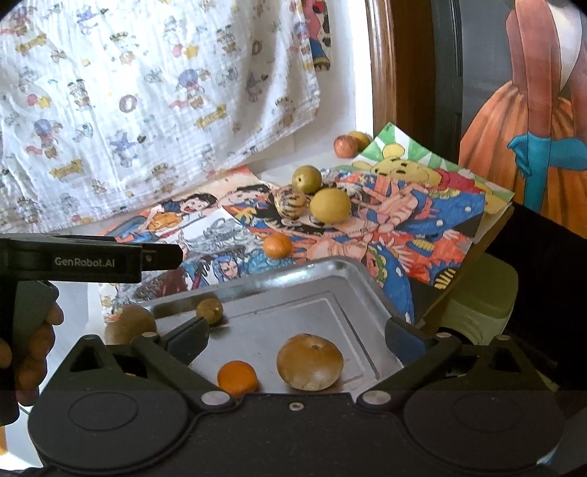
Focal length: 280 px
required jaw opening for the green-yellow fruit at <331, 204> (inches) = 2.4
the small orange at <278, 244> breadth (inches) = 1.5
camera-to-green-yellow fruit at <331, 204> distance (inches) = 15.6
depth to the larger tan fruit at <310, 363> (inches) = 7.6
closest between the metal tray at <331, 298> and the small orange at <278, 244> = metal tray
